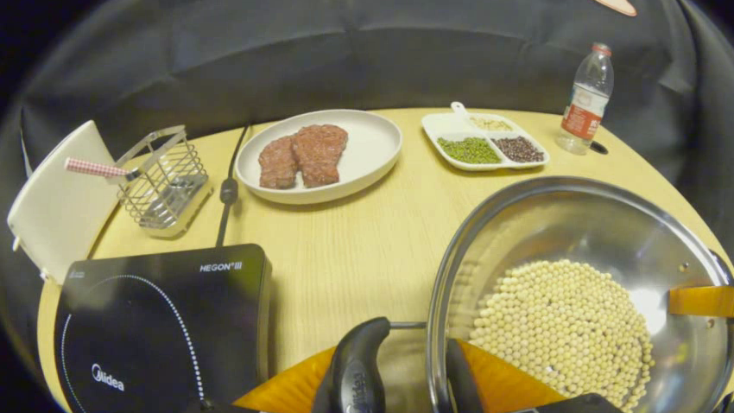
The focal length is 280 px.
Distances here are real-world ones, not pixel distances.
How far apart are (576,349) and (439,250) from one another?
0.15 meters

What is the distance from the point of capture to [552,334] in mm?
147

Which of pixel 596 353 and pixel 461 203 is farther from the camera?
pixel 461 203

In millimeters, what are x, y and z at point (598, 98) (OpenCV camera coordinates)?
(337, -196, 272)

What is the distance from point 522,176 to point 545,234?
14.9cm

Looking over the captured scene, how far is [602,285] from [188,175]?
50.1 centimetres

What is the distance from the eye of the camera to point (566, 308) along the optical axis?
0.16 meters

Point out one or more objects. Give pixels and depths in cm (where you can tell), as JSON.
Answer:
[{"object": "pot", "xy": [584, 301], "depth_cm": 16.0}, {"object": "cooktop", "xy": [160, 327]}, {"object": "table", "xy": [359, 250], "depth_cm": 24.3}]

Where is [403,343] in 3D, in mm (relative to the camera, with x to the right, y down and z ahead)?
(24, 110, 172)

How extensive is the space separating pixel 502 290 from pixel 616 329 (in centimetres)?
11.7

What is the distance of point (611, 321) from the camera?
13.8 centimetres

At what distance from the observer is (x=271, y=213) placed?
29.2cm

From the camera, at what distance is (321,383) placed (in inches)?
3.75

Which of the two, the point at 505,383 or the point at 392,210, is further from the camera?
the point at 392,210

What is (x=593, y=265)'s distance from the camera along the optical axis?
7.21 inches

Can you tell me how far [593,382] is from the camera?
104mm

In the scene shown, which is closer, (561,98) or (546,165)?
(546,165)

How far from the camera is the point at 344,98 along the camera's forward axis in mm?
483
